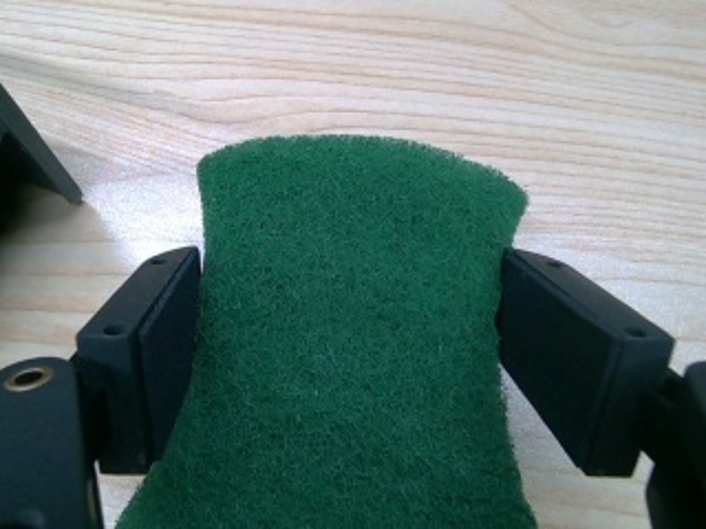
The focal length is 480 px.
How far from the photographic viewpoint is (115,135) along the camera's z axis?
0.471ft

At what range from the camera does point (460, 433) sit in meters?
0.09

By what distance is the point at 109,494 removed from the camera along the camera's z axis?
8.8 cm

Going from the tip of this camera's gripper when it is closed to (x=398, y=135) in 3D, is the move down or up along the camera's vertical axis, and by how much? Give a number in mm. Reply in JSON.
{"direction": "up", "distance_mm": 47}

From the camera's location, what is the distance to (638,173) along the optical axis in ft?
0.49

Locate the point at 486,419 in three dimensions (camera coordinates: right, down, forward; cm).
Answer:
(2.4, 2.8, 8.9)

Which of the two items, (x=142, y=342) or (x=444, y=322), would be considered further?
(x=444, y=322)

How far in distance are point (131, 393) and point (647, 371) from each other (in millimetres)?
72

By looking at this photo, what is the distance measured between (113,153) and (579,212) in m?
0.14

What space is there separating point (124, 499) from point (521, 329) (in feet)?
0.27

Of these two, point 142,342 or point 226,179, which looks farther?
point 226,179

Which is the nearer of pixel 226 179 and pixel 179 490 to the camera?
pixel 179 490

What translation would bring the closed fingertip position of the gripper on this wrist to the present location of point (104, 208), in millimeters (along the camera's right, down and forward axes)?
(-71, -23, 20)

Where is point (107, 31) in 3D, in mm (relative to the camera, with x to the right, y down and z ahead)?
(-87, -83, 162)

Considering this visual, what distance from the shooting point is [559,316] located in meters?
0.08

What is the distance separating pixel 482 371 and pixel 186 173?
10.0cm

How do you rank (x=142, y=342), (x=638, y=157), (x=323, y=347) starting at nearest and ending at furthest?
1. (x=142, y=342)
2. (x=323, y=347)
3. (x=638, y=157)

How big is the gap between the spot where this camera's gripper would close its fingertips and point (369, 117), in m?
0.07

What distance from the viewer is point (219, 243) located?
95mm

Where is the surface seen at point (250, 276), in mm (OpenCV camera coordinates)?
(-20, 2, 92)

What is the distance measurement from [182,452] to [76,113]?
12.0cm

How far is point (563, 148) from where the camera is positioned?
6.02 inches

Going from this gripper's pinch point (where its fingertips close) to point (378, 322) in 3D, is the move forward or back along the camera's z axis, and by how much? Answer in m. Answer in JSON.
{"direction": "back", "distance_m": 0.022}

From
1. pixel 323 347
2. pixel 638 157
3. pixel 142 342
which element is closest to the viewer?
pixel 142 342

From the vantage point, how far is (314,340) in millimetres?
88

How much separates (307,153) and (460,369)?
0.05m

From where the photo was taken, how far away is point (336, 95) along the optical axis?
0.16 m
